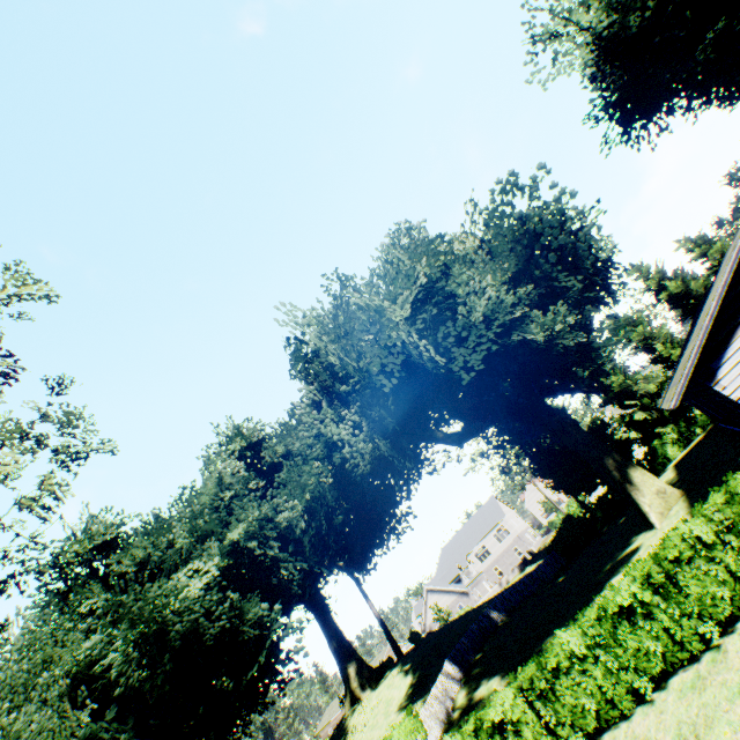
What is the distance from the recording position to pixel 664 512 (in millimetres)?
19500

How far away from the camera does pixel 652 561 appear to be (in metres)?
8.73

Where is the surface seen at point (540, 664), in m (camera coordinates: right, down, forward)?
(4.38, 7.55, 9.49)

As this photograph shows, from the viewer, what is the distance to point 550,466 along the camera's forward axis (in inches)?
1649

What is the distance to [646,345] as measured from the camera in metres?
35.5

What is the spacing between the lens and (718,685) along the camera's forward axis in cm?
709

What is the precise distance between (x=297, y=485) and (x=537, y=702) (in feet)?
79.8

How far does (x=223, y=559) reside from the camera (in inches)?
1029

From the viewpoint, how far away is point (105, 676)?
22.4 metres

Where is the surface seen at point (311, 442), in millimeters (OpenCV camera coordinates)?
(-3482, 4309, 22062)

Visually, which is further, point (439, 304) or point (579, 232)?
point (579, 232)

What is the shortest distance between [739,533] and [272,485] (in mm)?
38605

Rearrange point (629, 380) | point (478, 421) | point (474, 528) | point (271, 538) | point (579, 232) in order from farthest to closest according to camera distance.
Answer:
point (474, 528), point (629, 380), point (271, 538), point (579, 232), point (478, 421)

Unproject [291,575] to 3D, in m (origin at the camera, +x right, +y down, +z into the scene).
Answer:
(-6.79, 17.85, 32.19)

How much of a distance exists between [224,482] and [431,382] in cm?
2359

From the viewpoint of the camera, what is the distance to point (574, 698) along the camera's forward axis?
9781mm

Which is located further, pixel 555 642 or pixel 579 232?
pixel 579 232

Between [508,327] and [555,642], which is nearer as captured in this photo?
[555,642]

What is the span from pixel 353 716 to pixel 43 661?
24005 mm

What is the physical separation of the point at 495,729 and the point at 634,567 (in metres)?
5.53

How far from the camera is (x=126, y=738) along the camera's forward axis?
807 inches

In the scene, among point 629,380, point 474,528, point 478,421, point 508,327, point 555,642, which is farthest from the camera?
point 474,528

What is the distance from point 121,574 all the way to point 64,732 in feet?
28.8
